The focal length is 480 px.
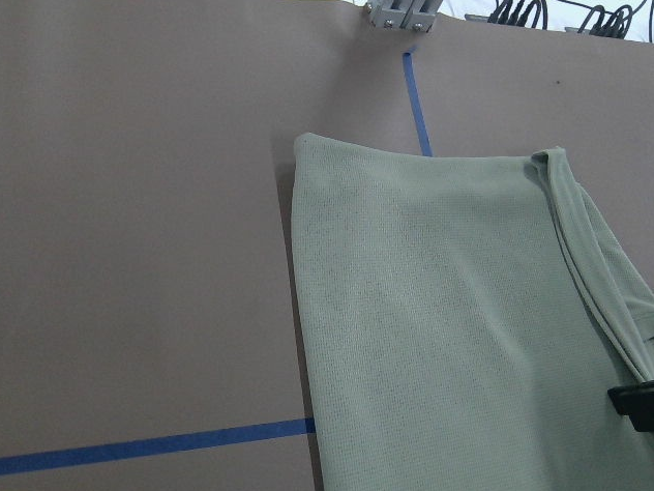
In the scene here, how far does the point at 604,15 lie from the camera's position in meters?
0.688

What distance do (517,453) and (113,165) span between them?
380 millimetres

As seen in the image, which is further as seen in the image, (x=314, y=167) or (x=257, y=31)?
(x=257, y=31)

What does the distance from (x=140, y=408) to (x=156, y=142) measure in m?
0.205

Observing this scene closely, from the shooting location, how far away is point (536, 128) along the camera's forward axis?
1.658 ft

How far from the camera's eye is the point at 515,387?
38.3cm

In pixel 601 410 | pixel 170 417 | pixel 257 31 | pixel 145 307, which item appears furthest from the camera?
pixel 257 31

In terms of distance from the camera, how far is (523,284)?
424 mm

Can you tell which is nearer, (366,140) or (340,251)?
(340,251)

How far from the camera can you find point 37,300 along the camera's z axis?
323 millimetres

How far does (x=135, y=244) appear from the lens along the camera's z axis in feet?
1.159

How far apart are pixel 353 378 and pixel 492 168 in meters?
0.251

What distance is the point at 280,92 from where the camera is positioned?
1.441 ft

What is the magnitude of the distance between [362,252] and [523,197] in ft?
0.592

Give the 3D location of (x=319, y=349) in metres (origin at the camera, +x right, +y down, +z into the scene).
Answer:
(-0.006, 0.077, 0.355)

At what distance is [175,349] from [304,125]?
222mm

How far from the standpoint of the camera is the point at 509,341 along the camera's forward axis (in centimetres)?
39.8

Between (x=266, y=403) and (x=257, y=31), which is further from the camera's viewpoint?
(x=257, y=31)

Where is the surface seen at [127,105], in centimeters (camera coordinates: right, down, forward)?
(-16.3, -11.5, 39.6)

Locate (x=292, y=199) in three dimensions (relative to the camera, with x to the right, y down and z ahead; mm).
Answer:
(-29, -38, 401)

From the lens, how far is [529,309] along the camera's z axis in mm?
415

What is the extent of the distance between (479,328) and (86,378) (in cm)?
29.5

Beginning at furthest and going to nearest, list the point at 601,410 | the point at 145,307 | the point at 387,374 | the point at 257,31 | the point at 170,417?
1. the point at 257,31
2. the point at 601,410
3. the point at 387,374
4. the point at 145,307
5. the point at 170,417
